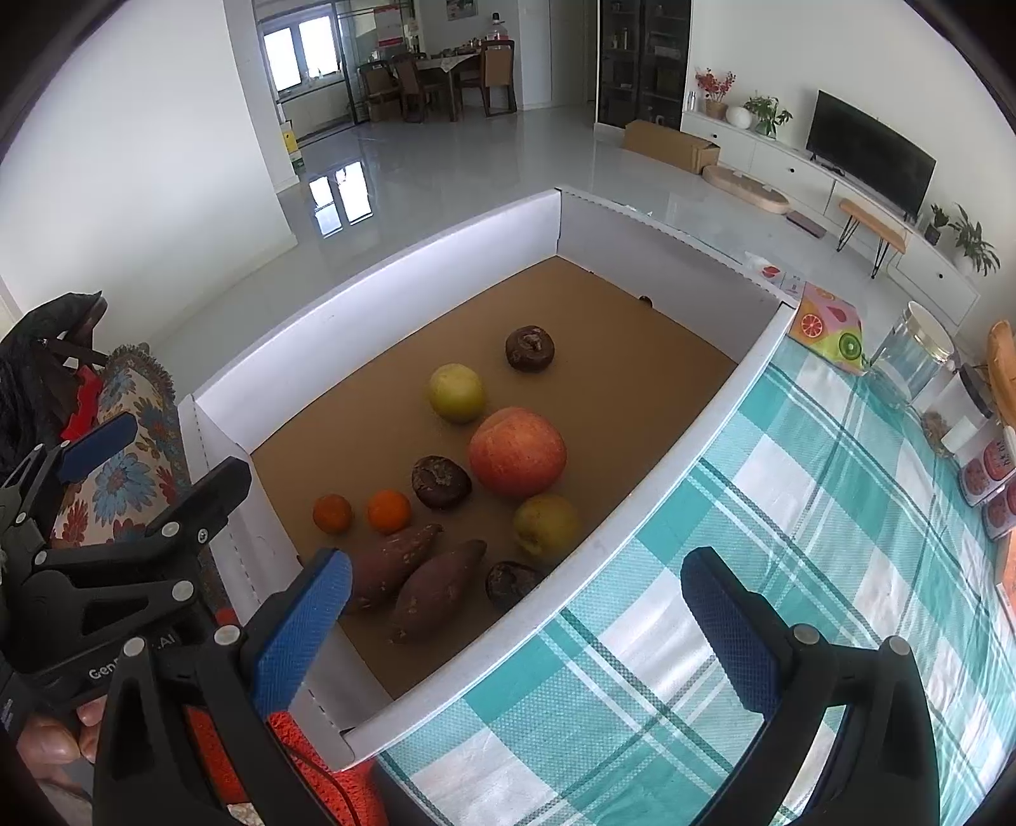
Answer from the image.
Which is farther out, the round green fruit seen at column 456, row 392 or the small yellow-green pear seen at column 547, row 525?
The round green fruit.

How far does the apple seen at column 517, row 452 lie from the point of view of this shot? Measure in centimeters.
25.4 centimeters.

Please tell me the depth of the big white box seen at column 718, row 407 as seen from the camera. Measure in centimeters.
22.4 centimeters.

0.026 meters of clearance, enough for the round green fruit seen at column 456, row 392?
No.

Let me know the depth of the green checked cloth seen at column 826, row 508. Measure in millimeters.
280 millimeters.

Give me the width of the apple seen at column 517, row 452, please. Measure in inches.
2.4 inches.

